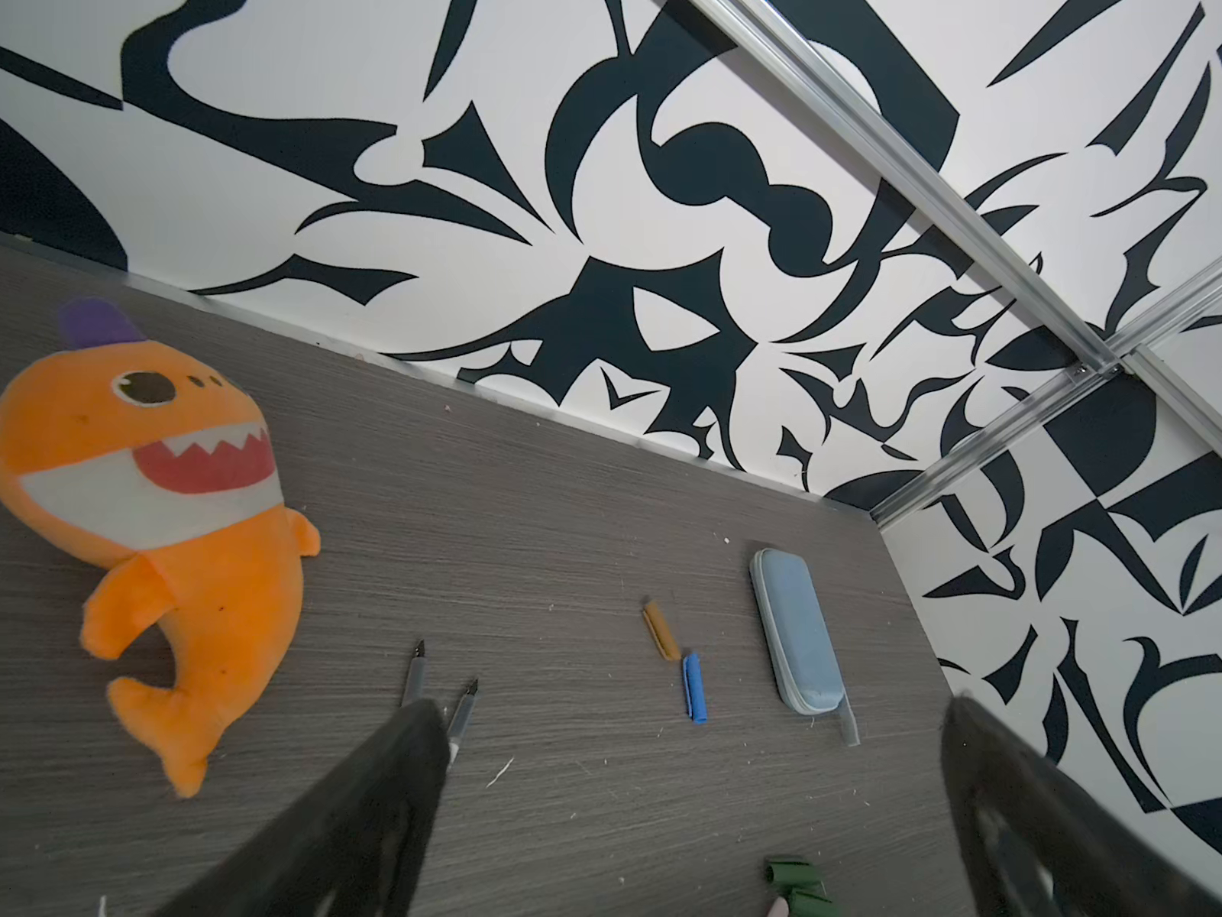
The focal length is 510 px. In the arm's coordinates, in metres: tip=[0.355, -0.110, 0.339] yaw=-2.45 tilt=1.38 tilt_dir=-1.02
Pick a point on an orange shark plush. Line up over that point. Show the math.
Orange shark plush: at (156, 508)
Spot straight below the gripper: below the picture
Error right in the picture: about -0.169 m
Error up in the picture: about 0.146 m
Picture right, in the arm's axes = (cos(yaw), sin(yaw)) = (cos(-2.45), sin(-2.45)) = (-0.770, -0.638)
Picture up, in the arm's axes = (-sin(yaw), cos(yaw)) = (0.638, -0.770)
Move = error right * picture right + error up * picture up = -0.169 * (-0.770, -0.638) + 0.146 * (0.638, -0.770) = (0.223, -0.005) m
Target = tip + move = (0.355, -0.110) + (0.223, -0.005) = (0.578, -0.115) m
Length of the move = sqrt(0.223^2 + (-0.005)^2) = 0.223 m
Already lined up (within 0.02 m)? 0.223 >= 0.02, so no
